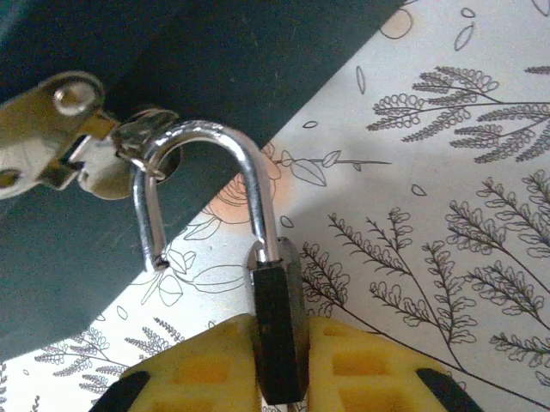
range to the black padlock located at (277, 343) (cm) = 7.4
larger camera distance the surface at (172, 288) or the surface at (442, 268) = surface at (172, 288)
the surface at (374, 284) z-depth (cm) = 9.2
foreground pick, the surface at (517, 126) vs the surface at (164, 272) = surface at (517, 126)
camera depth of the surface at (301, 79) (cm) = 9.2
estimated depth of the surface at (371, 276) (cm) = 9.2
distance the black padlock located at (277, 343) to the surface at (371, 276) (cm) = 3.4
